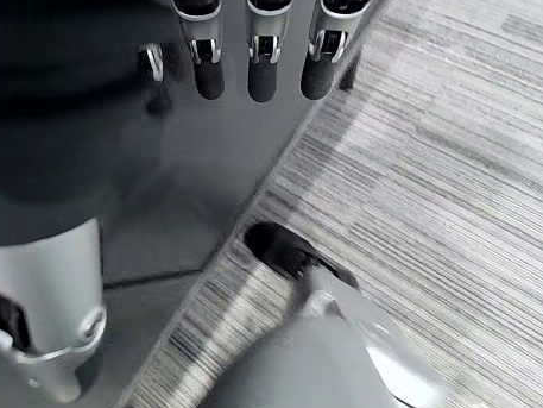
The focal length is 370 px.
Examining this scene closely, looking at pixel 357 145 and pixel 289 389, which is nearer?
pixel 289 389

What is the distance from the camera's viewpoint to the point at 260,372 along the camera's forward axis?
0.150 metres

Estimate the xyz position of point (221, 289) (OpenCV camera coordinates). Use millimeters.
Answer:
(-81, 137, 605)

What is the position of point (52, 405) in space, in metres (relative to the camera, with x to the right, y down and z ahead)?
(-0.126, 0.116, 0.210)

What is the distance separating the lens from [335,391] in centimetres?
15.6

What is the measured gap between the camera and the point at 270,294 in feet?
1.942

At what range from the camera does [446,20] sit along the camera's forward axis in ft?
1.976

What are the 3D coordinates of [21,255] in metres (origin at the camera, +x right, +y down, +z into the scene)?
(-0.045, 0.009, 0.065)

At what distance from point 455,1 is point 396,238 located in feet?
1.248

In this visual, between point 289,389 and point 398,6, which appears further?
point 398,6

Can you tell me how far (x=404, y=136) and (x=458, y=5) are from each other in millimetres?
223

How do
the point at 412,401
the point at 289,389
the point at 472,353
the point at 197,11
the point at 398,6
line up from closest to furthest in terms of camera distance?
the point at 197,11 < the point at 289,389 < the point at 412,401 < the point at 472,353 < the point at 398,6

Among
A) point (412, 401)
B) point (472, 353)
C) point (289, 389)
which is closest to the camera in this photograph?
point (289, 389)

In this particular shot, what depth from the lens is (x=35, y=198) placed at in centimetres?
5.7

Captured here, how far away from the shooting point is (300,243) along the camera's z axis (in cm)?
57.5

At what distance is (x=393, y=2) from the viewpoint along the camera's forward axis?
2.036 ft

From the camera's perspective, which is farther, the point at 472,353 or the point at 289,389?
the point at 472,353

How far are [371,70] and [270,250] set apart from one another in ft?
1.076

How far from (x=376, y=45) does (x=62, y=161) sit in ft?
2.114

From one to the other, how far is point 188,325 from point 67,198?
591 millimetres

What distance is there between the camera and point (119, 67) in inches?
2.19

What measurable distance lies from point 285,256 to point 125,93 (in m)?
0.519

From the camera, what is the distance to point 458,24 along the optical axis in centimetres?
59.9
